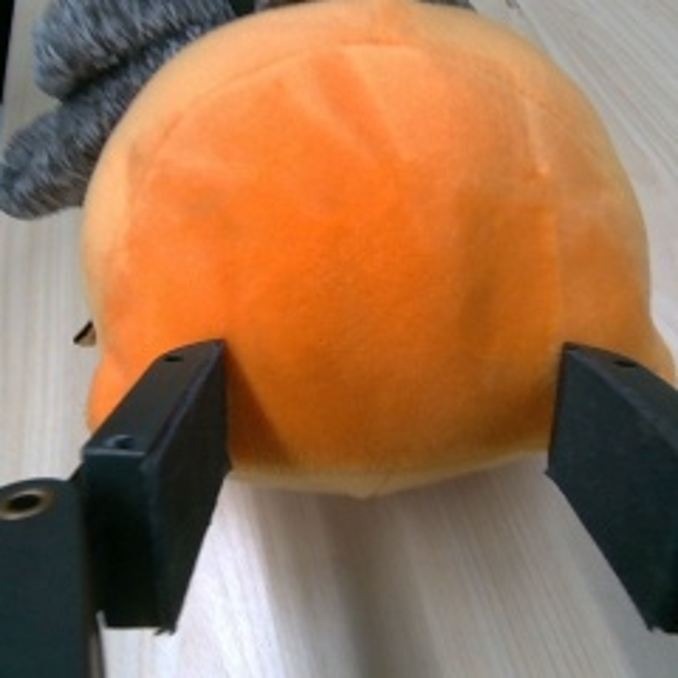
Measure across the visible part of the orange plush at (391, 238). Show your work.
True size: about 9.2 cm
Opposite edges: (92, 299), (632, 189)
Apparent size = sqrt((632 - 92)^2 + (299 - 189)^2) = 551 px
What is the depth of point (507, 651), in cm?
14.6
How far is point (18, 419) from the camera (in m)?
0.200
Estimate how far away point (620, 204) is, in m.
0.098
